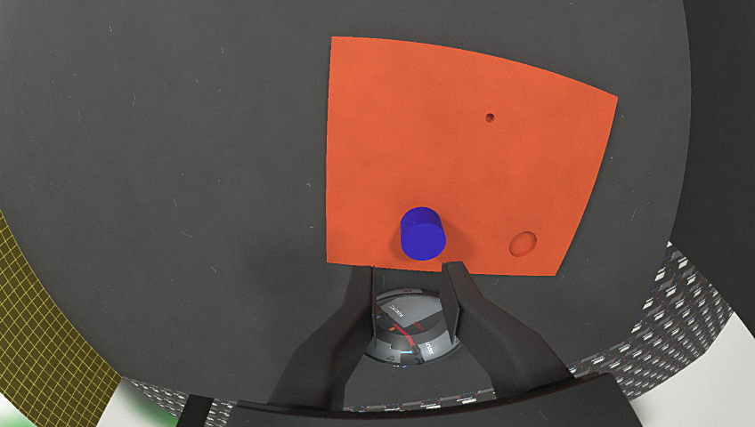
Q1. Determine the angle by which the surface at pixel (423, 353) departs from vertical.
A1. About 31 degrees

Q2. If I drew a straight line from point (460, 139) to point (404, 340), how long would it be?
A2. About 20.1 centimetres

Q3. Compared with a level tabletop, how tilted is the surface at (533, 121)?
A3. About 0 degrees

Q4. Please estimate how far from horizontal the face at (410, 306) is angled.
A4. About 0 degrees

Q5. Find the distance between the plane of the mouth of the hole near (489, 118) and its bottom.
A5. About 0.4 centimetres

